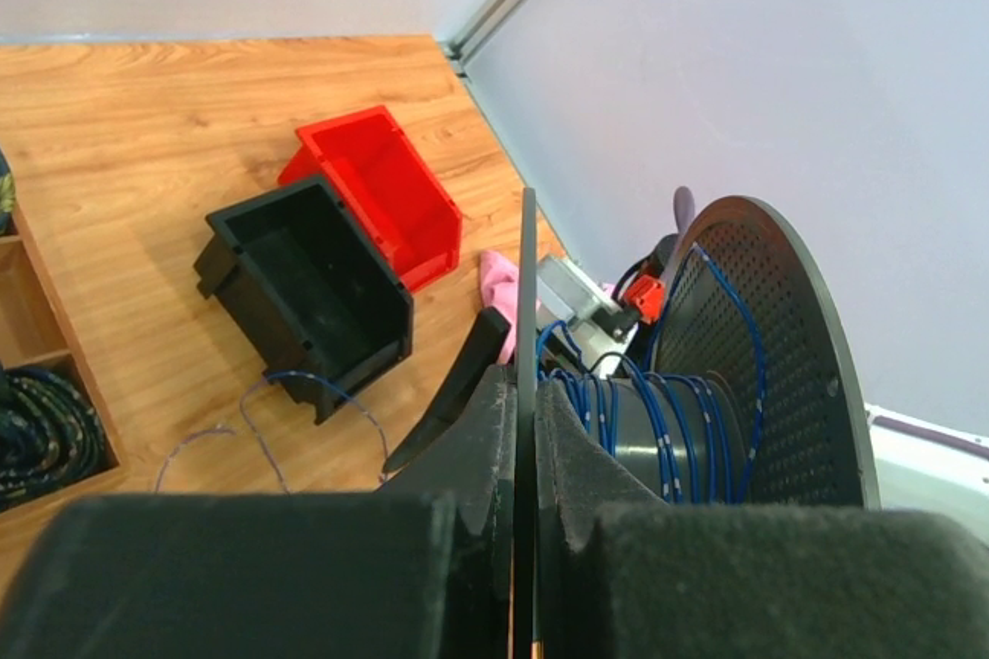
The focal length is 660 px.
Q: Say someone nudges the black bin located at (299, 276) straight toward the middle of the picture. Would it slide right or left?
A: Right
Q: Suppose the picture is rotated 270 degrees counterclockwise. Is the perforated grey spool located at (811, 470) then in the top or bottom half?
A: Bottom
